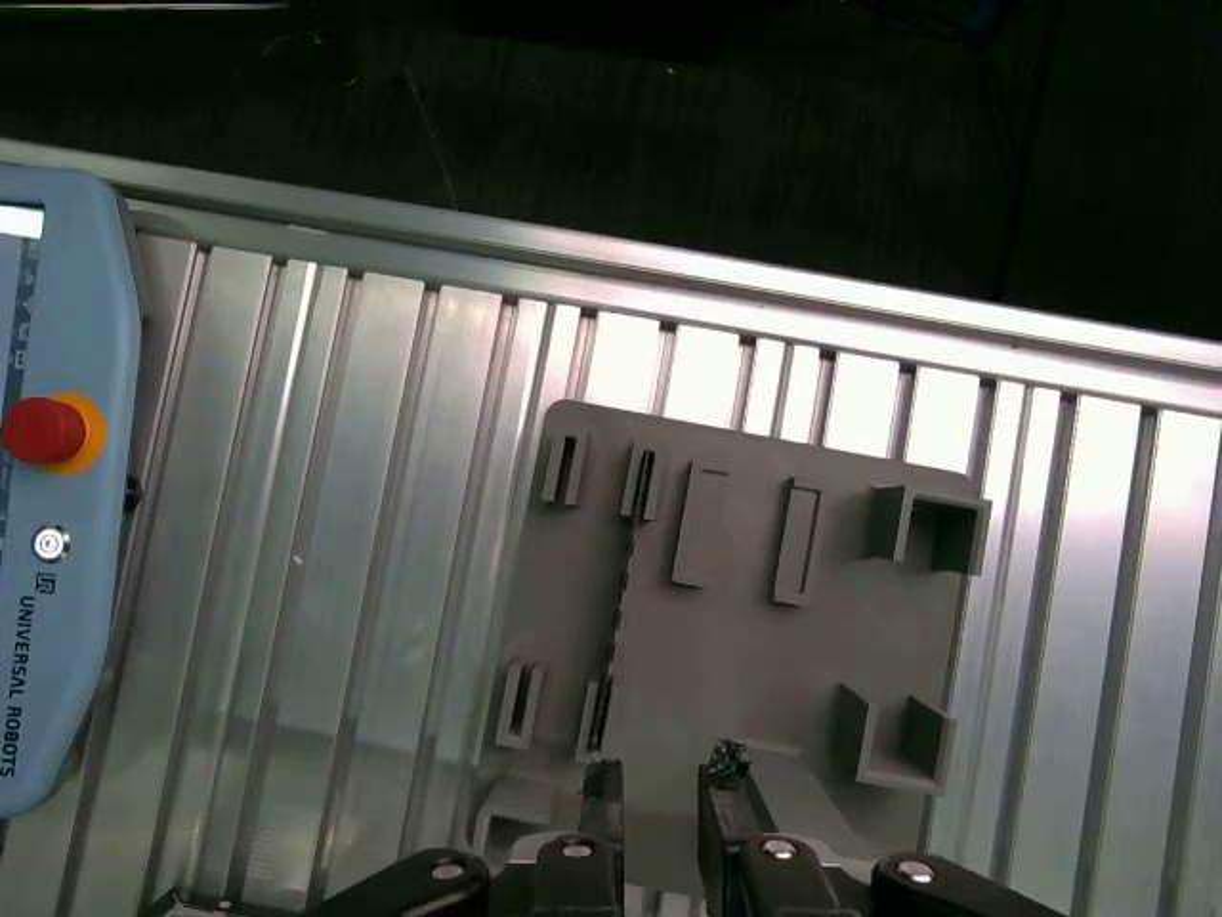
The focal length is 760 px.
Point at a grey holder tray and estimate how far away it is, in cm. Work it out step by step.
Pixel: (753, 591)
Endpoints: (507, 626), (941, 701)
Apparent size = √((941 − 507)² + (701 − 626)²) = 440 px
Physical size ≈ 20.8 cm
Distance from the camera = focal length × physical size ÷ apparent size = 760 × 20.8 ÷ 440 = 35.9 cm
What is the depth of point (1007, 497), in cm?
36.4
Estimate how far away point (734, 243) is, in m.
1.171
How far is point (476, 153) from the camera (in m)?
1.192
